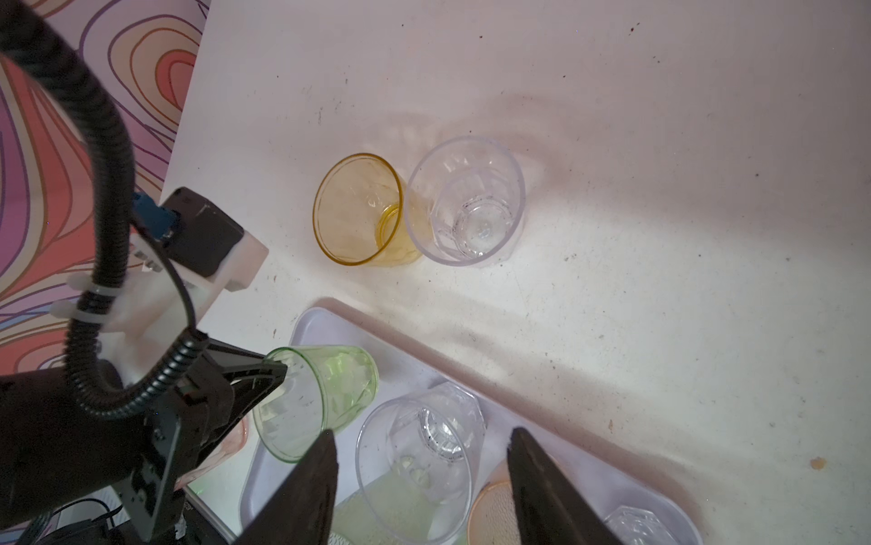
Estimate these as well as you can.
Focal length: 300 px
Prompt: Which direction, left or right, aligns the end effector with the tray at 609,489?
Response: right

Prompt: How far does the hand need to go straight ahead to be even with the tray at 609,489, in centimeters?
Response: 7.6 centimetres

